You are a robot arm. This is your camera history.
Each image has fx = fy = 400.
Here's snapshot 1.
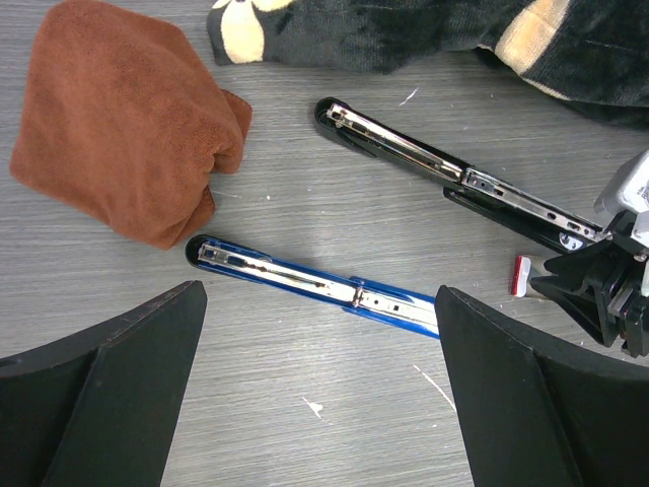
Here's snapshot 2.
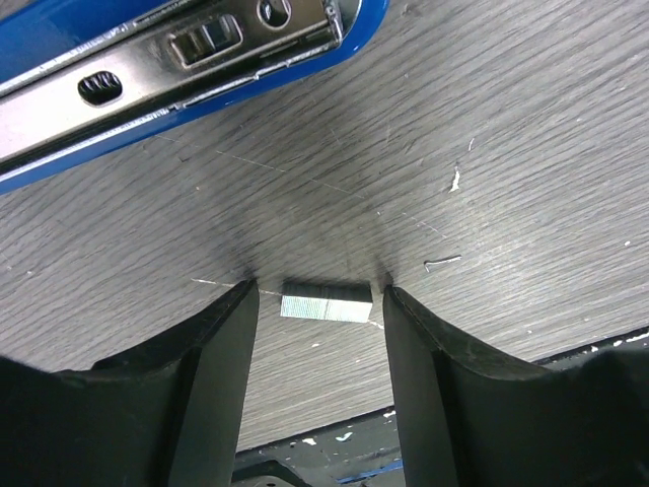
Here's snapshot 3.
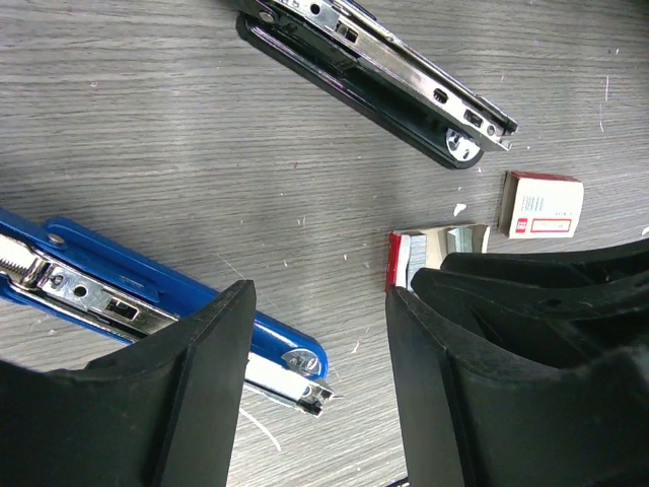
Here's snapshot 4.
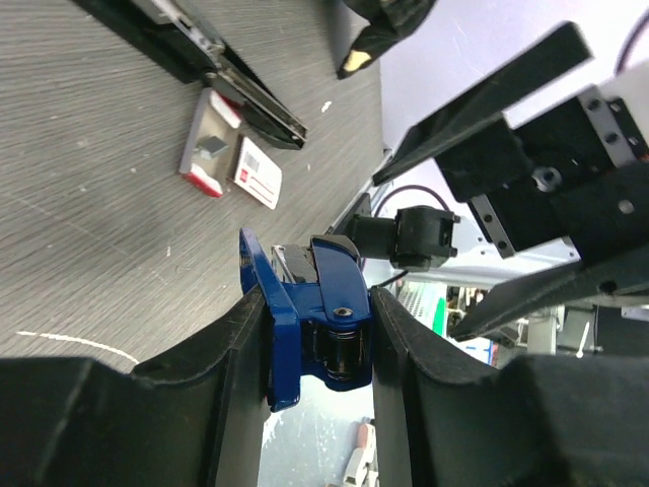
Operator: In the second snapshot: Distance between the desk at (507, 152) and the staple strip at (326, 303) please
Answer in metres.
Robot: 0.081
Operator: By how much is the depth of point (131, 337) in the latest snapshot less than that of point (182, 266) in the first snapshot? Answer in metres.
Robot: 0.095
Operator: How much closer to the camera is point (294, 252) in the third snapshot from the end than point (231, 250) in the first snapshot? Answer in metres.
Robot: 0.176
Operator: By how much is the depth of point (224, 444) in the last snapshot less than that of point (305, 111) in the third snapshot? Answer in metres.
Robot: 0.118
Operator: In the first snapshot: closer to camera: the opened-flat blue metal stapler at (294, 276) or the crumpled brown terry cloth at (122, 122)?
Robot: crumpled brown terry cloth
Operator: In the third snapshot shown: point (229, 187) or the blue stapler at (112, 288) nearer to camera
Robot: blue stapler at (112, 288)
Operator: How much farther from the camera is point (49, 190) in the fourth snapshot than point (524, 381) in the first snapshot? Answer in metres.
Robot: 0.101
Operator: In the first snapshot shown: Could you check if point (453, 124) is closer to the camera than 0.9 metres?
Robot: Yes.
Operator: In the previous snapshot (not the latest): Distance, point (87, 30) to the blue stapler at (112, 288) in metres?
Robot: 0.096
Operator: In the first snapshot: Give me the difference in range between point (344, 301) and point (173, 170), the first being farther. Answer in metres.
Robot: 0.072
